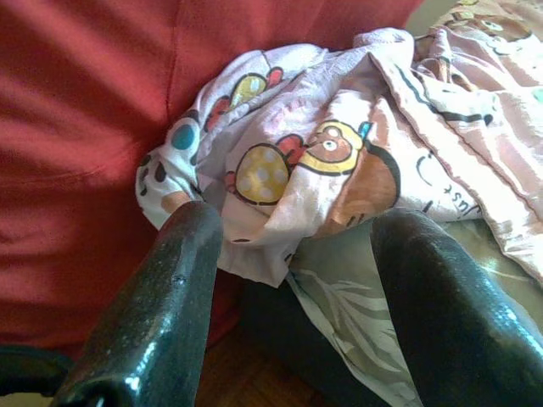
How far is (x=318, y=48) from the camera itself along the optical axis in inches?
21.20

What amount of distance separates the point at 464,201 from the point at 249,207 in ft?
0.734

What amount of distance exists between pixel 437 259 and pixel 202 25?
1.133 feet

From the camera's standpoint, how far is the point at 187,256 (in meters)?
0.069

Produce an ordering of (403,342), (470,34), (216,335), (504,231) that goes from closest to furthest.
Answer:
(403,342) < (504,231) < (216,335) < (470,34)

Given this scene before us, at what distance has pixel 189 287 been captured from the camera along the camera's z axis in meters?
0.065

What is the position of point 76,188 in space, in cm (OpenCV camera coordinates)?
(-18.9, -1.3, 33.1)

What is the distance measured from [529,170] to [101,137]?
450mm

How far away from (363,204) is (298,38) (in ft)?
1.045

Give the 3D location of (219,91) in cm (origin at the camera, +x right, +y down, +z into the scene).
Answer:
(-6.1, -12.5, 39.1)

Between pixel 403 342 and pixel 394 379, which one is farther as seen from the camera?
pixel 394 379

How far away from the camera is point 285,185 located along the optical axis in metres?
0.357

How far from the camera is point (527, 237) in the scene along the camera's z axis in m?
0.339

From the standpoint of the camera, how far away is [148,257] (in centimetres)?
7.1

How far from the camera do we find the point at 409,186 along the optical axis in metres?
0.337

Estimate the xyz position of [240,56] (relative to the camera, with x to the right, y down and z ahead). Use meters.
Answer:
(-0.040, -0.184, 0.433)

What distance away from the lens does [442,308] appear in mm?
65

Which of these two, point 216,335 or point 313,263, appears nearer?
point 313,263

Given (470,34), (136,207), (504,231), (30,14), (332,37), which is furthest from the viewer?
(470,34)

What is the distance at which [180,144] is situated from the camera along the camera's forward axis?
0.366m

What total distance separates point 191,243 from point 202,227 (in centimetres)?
1.1

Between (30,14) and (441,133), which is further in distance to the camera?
(441,133)

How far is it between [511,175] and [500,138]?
62mm
